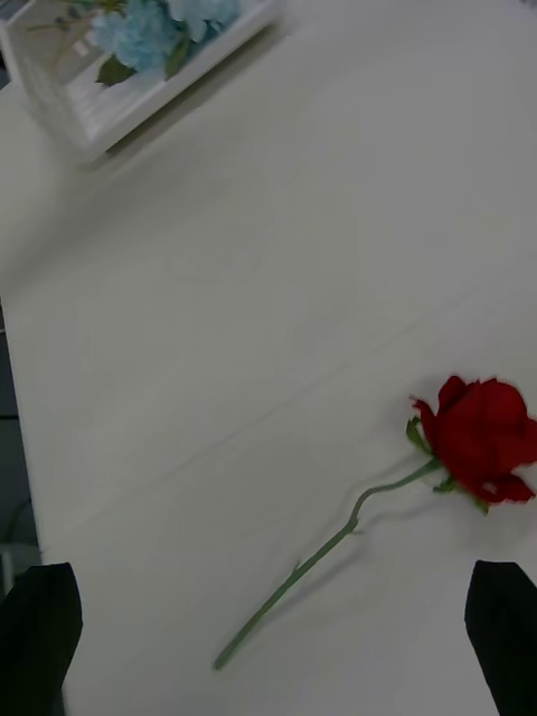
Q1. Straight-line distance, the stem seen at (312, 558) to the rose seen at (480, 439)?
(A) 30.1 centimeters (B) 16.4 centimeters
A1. B

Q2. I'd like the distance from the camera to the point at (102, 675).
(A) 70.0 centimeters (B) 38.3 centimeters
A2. B

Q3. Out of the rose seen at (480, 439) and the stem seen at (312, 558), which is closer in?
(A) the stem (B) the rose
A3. B

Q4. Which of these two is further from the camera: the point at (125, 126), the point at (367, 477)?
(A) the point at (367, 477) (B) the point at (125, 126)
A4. B

